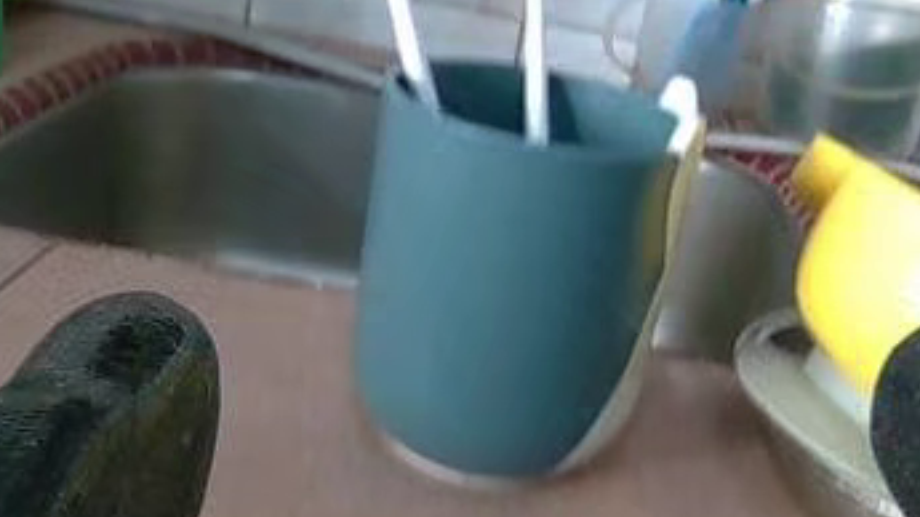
- Looking at the picture, would you say the cup near <516, 254> is left or right of the yellow bowl near <894, 265>?
1: left 2: right
- 1: left
- Looking at this image, is the cup near <516, 254> narrow enough for a gripper whose fingers open to 100 mm?
1: Yes 2: No
- 1: Yes
